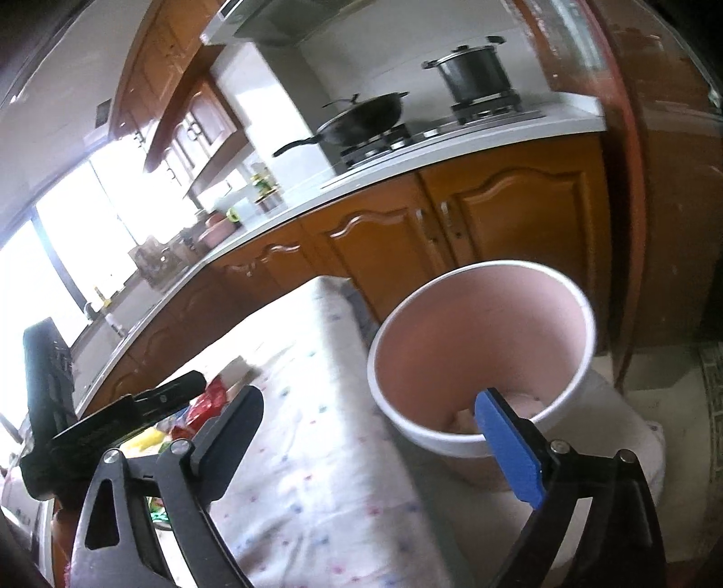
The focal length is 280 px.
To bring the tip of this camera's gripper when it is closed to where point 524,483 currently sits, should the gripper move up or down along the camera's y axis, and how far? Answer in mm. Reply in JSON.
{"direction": "down", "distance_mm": 17}

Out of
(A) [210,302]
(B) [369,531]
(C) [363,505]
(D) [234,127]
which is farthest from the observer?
(A) [210,302]

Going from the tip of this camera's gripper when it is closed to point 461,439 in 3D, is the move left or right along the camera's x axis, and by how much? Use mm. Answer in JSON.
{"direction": "right", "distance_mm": 59}

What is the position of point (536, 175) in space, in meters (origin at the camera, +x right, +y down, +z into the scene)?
(0.373, -0.298, 0.479)

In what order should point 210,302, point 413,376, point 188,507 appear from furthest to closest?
point 210,302, point 413,376, point 188,507

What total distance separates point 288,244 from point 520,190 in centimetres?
82.0

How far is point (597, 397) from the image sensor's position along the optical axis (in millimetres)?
293

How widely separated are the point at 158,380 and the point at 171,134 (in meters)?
1.492

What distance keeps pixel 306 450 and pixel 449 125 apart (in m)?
0.879

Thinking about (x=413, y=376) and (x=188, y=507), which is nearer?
(x=188, y=507)

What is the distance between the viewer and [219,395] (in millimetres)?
317

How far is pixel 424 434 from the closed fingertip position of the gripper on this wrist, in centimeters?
7.6

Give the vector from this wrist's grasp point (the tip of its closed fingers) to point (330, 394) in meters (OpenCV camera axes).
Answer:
(-0.040, 0.051, 0.153)

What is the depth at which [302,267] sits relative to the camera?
107.3cm

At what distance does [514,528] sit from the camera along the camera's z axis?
232mm

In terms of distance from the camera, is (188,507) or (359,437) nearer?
(188,507)

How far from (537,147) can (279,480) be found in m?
0.705

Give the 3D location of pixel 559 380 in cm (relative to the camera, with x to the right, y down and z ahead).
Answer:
(23.1, 8.4, 27.0)

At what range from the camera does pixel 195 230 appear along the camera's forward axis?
1763mm

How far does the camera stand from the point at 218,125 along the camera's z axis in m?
1.015

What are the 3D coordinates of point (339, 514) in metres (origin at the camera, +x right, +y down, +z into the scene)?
(-0.021, 0.155, 0.170)

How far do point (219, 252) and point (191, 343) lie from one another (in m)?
0.547

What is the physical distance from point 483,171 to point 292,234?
0.689m

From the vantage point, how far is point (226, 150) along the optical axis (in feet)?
4.093

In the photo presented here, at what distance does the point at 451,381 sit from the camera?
0.352 metres

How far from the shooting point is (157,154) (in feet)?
4.276
